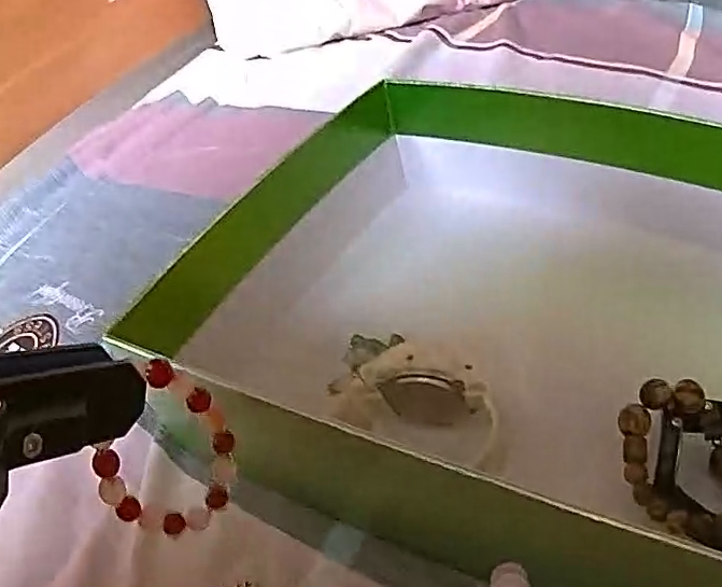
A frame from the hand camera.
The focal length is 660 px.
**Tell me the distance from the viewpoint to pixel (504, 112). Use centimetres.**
32 cm from the camera.

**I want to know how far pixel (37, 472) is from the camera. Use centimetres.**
About 30 cm from the camera.

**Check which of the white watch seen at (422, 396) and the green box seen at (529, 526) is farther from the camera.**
Probably the white watch.

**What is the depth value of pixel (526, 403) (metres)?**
Estimated at 0.26 m.

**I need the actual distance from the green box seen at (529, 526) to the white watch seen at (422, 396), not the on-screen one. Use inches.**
My estimate is 4 in.

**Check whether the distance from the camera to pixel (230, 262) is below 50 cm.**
yes

